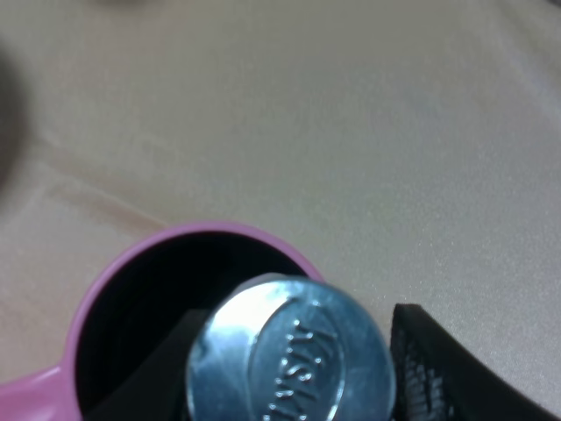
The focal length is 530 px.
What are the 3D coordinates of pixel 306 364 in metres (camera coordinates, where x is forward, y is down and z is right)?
(0.094, 0.027, 0.005)

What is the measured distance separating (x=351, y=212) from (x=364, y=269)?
0.027 metres

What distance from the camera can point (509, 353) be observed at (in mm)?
238

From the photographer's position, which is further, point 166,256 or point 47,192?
point 47,192

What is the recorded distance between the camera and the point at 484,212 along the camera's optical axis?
0.258 metres

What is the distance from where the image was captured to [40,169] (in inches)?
8.70

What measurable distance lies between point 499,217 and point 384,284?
0.071 metres

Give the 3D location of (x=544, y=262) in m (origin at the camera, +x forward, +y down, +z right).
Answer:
(0.256, 0.023, 0.128)

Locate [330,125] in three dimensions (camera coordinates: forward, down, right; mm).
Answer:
(256, -43, 25)

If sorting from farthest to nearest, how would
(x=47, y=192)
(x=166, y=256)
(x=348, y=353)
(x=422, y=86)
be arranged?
(x=422, y=86), (x=47, y=192), (x=166, y=256), (x=348, y=353)

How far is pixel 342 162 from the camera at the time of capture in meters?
0.251

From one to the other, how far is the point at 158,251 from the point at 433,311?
129 millimetres

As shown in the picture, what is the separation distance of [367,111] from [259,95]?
54mm

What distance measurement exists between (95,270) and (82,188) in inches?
1.41

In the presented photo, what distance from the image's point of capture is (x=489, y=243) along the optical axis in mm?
253

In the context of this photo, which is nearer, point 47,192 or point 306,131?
point 47,192

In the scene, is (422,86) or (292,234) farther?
(422,86)

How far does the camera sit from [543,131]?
0.919 ft

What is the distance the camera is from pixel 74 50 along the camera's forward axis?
24.1cm

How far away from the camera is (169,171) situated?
232 millimetres

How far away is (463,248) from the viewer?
249 millimetres

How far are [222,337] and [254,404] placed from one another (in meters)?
0.013

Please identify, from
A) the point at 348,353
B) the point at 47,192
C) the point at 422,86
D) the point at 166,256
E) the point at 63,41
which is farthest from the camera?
the point at 422,86
